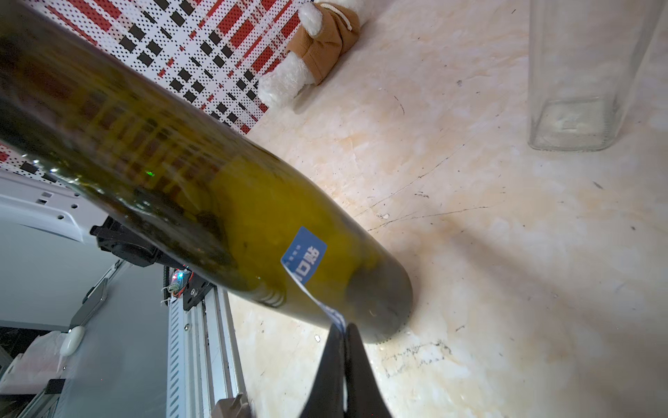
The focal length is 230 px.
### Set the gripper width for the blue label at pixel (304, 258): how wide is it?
I'd say 1.8 cm.

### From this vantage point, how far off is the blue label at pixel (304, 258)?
I'd estimate 11.4 cm.

